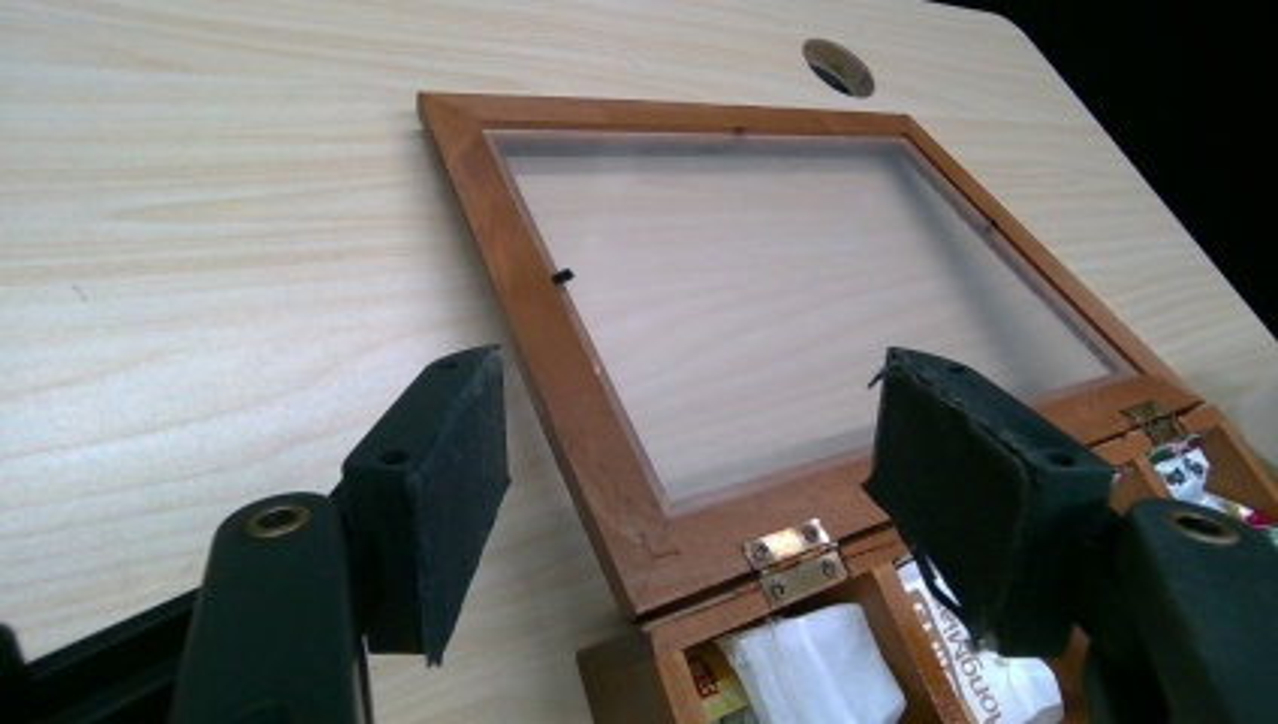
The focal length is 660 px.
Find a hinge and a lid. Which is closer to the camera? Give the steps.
Hinge: at (797, 559), depth: about 15.5 cm
Lid: at (724, 245), depth: about 27.3 cm
Compare the depths: 15.5 < 27.3
Answer: hinge
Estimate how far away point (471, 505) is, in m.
0.087
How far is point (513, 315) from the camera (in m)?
0.180
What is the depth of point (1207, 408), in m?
0.252
